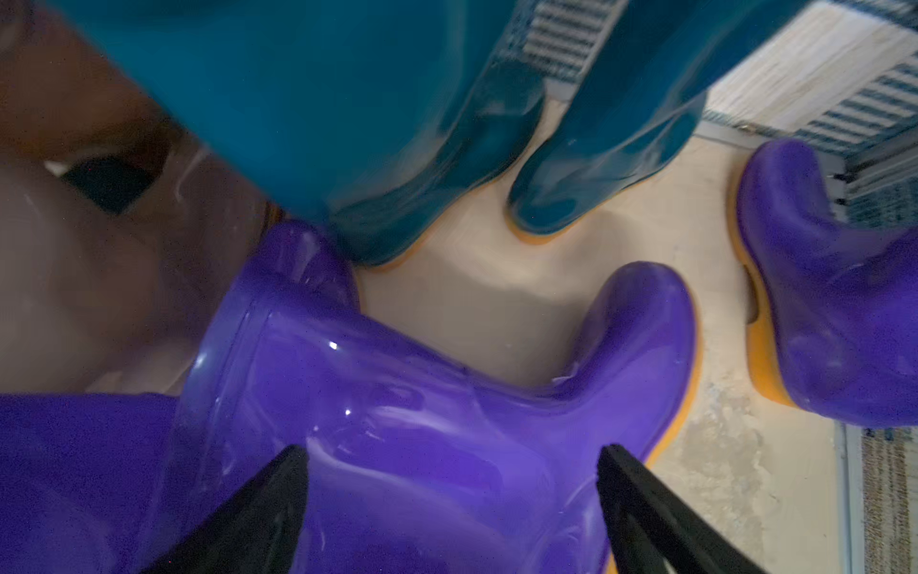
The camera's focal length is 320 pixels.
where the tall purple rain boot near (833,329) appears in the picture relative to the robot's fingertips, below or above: Above
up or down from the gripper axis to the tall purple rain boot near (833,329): Down
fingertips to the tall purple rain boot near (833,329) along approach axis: 13.9 cm
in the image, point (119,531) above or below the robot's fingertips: Below
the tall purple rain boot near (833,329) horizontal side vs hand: Right
